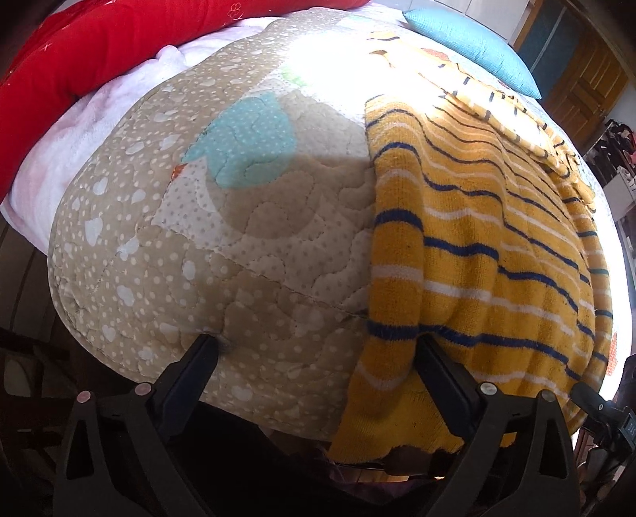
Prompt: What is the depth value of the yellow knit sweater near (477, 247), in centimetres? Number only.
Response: 10.0

